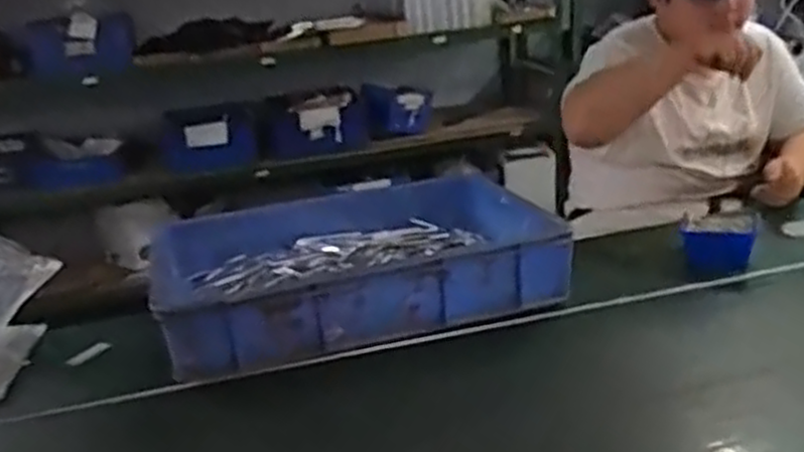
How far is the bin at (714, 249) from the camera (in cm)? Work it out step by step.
Edge pixels: (680, 233), (756, 233)
Real size ~ 12.8 cm
Size in the image = 756 - 680 = 76 px
Focal length ~ 780 px
Distance from the camera = focal length * real size / size in the image = 780 * 12.8 / 76 = 131.4 cm
